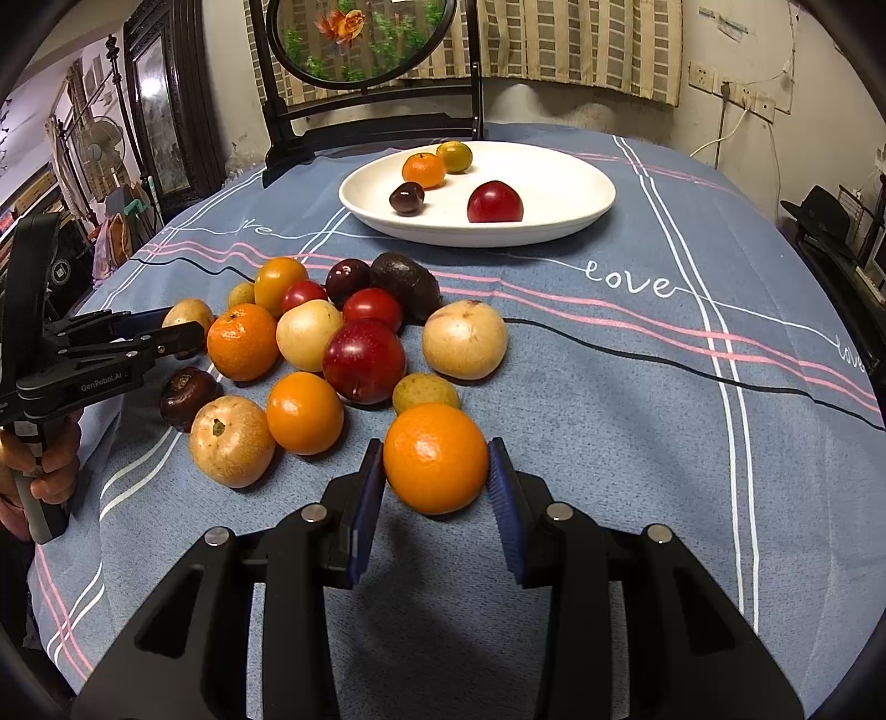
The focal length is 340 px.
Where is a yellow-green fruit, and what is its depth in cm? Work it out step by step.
Pixel: (420, 388)
Opposite edges: (392, 395), (455, 389)
Size in the image = √((455 - 392)² + (395 - 389)²) = 63 px
Physical size ≈ 2.7 cm
Depth = focal length · physical size / size in the image = 340 · 2.7 / 63 = 14.6 cm
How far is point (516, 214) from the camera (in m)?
0.222
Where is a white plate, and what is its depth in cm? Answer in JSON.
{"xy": [564, 193], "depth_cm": 28.8}
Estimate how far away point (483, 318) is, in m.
0.156
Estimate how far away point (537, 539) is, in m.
0.070
